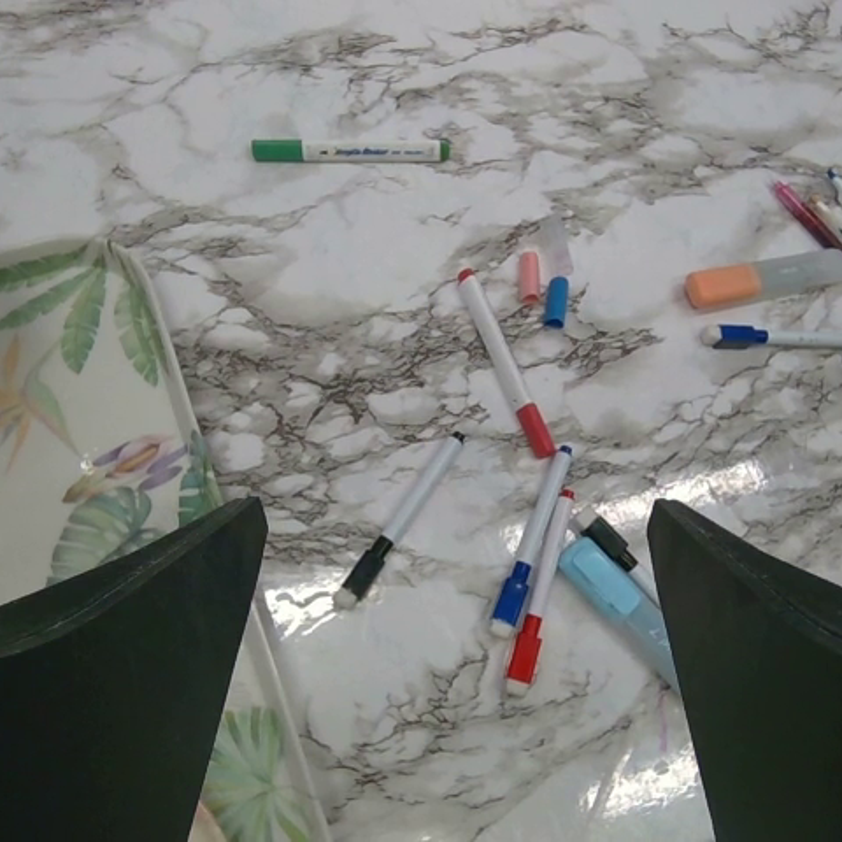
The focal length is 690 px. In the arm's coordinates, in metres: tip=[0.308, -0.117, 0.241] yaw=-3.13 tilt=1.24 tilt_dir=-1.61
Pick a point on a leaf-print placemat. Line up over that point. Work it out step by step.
Leaf-print placemat: at (65, 456)
Spot straight below the gripper: (413, 615)
Gap right in the picture ~ -0.181 m
Gap up in the picture ~ 0.075 m
Picture right, in the arm's axes = (cos(yaw), sin(yaw)) = (cos(-3.13), sin(-3.13)) = (-1.000, -0.012)
Picture up, in the arm's axes = (-sin(yaw), cos(yaw)) = (0.012, -1.000)
Move = gap right * picture right + gap up * picture up = -0.181 * (-1.000, -0.012) + 0.075 * (0.012, -1.000) = (0.182, -0.073) m
Target = tip + move = (0.308, -0.117) + (0.182, -0.073) = (0.490, -0.190) m
Length of the move = sqrt(0.182**2 + (-0.073)**2) = 0.196 m
Already lined up (within 0.02 m)? 0.196 >= 0.02, so no
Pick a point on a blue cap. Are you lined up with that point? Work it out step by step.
Blue cap: at (513, 595)
Spot straight below the gripper: (413, 615)
Gap right in the picture ~ 0.051 m
Gap up in the picture ~ 0.009 m
Picture right, in the arm's axes = (cos(yaw), sin(yaw)) = (cos(-3.13), sin(-3.13)) = (-1.000, -0.012)
Picture up, in the arm's axes = (-sin(yaw), cos(yaw)) = (0.012, -1.000)
Move = gap right * picture right + gap up * picture up = 0.051 * (-1.000, -0.012) + 0.009 * (0.012, -1.000) = (-0.051, -0.010) m
Target = tip + move = (0.308, -0.117) + (-0.051, -0.010) = (0.257, -0.127) m
Length of the move = sqrt((-0.051)**2 + (-0.010)**2) = 0.052 m
Lined up (within 0.02 m)? 0.052 >= 0.02, so no
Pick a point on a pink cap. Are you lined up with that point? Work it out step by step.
Pink cap: at (528, 262)
Spot straight below the gripper: (413, 615)
Gap right in the picture ~ 0.064 m
Gap up in the picture ~ 0.210 m
Picture right, in the arm's axes = (cos(yaw), sin(yaw)) = (cos(-3.13), sin(-3.13)) = (-1.000, -0.012)
Picture up, in the arm's axes = (-sin(yaw), cos(yaw)) = (0.012, -1.000)
Move = gap right * picture right + gap up * picture up = 0.064 * (-1.000, -0.012) + 0.210 * (0.012, -1.000) = (-0.061, -0.211) m
Target = tip + move = (0.308, -0.117) + (-0.061, -0.211) = (0.247, -0.328) m
Length of the move = sqrt((-0.061)**2 + (-0.211)**2) = 0.220 m
Lined up (within 0.02 m)? 0.220 >= 0.02, so no
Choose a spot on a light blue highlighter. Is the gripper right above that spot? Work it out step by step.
Light blue highlighter: at (592, 570)
Spot straight below the gripper: (413, 615)
Gap right in the picture ~ 0.092 m
Gap up in the picture ~ 0.022 m
Picture right, in the arm's axes = (cos(yaw), sin(yaw)) = (cos(-3.13), sin(-3.13)) = (-1.000, -0.012)
Picture up, in the arm's axes = (-sin(yaw), cos(yaw)) = (0.012, -1.000)
Move = gap right * picture right + gap up * picture up = 0.092 * (-1.000, -0.012) + 0.022 * (0.012, -1.000) = (-0.092, -0.023) m
Target = tip + move = (0.308, -0.117) + (-0.092, -0.023) = (0.216, -0.140) m
Length of the move = sqrt((-0.092)**2 + (-0.023)**2) = 0.095 m
Lined up (within 0.02 m)? 0.095 >= 0.02, so no
